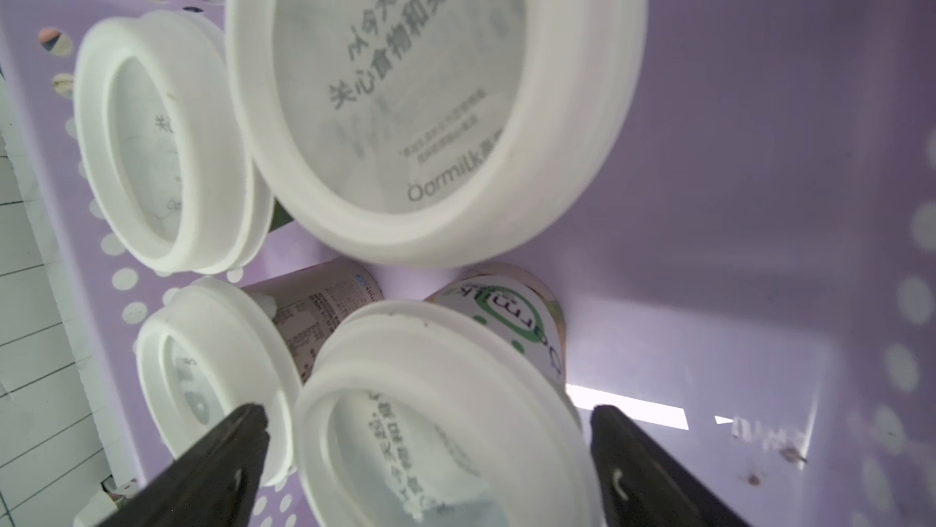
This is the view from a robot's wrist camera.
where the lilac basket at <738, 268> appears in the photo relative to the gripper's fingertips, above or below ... above
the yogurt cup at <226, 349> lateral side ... left
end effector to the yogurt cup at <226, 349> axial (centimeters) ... 1.2
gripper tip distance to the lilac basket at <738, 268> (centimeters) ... 9.7
